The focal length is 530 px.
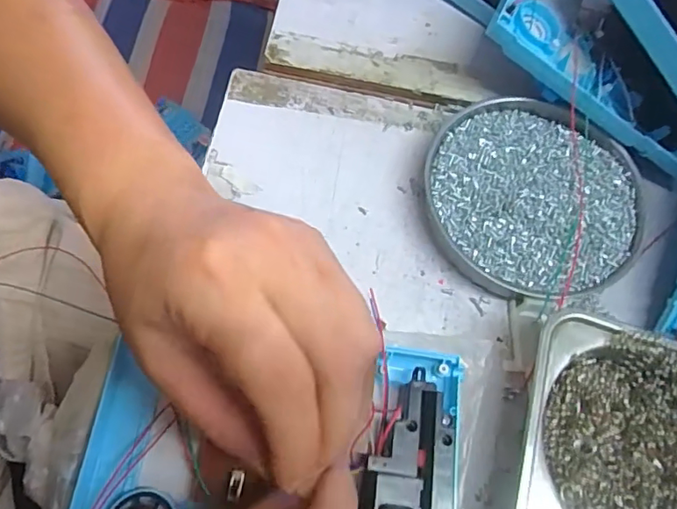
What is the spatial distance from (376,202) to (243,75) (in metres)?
0.13

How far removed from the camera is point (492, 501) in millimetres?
272

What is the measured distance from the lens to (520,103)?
1.162 ft

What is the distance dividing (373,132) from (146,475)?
0.808ft

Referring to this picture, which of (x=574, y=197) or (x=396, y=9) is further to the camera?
(x=396, y=9)

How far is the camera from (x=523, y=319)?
1.031ft

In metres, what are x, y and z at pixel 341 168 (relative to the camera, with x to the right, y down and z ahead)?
(0.002, -0.056, 0.348)

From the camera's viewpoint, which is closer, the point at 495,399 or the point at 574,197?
the point at 495,399

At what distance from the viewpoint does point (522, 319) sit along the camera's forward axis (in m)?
0.31

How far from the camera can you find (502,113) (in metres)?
0.35

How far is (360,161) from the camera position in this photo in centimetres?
35.2

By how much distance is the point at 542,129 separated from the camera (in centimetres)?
35.3

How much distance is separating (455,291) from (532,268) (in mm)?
47

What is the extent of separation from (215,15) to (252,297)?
1292mm

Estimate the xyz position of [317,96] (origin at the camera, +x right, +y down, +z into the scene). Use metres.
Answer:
(-0.014, -0.110, 0.366)

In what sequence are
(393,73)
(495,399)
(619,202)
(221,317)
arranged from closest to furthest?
(221,317) < (495,399) < (619,202) < (393,73)

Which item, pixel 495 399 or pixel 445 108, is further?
pixel 445 108

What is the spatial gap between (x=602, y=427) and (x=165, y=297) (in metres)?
0.22

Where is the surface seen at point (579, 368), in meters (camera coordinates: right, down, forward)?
(0.122, 0.057, 0.267)

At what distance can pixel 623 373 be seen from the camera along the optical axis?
10.56 inches

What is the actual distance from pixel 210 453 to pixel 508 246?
0.677 ft

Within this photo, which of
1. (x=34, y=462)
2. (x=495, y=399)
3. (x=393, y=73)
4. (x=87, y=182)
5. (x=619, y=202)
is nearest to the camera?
(x=87, y=182)

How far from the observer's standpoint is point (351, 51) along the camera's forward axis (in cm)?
36.9
